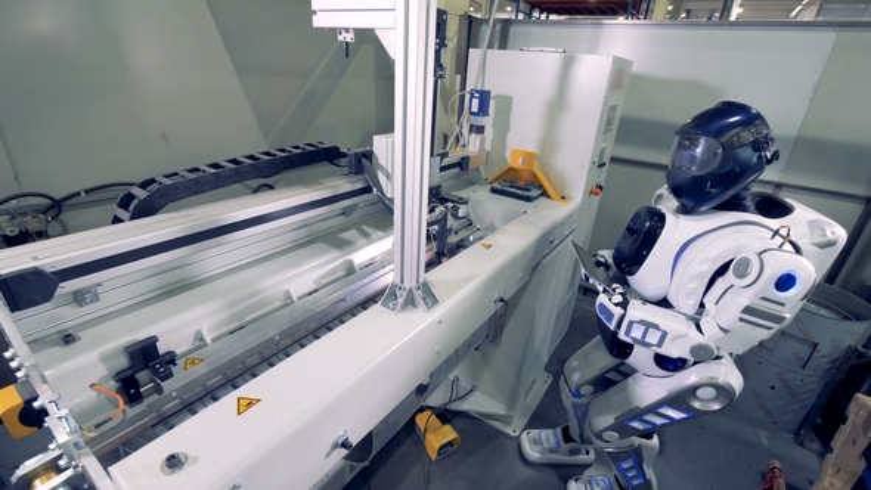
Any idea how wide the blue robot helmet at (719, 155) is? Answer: Around 0.23 m.
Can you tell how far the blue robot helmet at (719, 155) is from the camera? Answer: Around 1.23 m.
